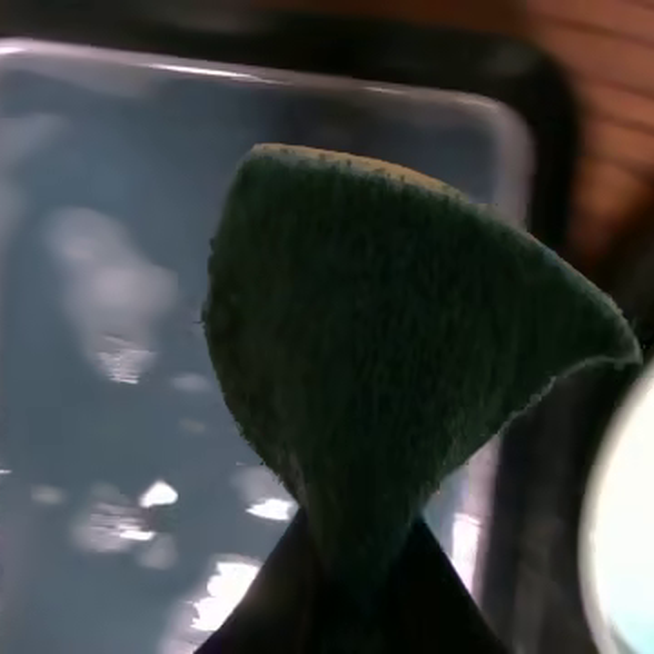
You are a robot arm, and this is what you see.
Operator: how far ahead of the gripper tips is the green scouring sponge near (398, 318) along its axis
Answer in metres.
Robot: 0.008 metres
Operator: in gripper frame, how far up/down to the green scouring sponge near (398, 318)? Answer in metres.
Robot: up 0.035 metres
